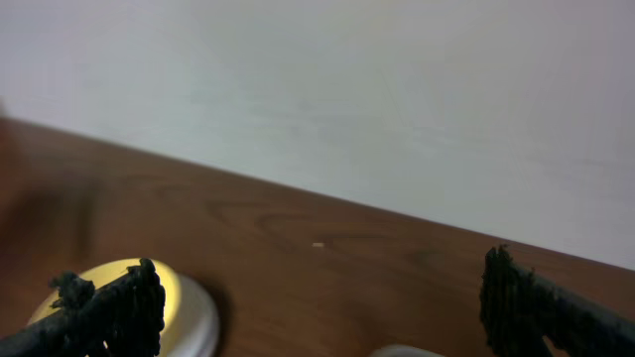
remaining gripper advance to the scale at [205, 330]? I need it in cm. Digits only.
15.7

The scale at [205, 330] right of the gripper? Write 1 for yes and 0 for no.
0

